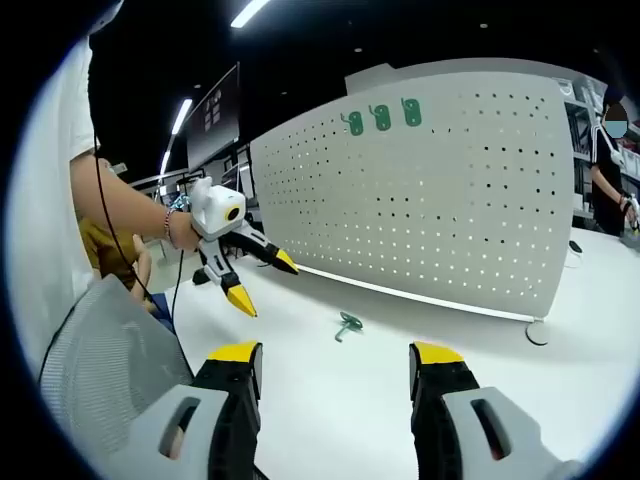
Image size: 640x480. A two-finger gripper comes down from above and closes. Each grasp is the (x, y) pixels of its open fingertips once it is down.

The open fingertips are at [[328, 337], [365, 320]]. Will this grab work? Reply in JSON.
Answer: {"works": true}

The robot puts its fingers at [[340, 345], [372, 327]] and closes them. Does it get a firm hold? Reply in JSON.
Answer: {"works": false, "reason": "misses"}

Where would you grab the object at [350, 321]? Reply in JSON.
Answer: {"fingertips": [[346, 341], [356, 313]]}

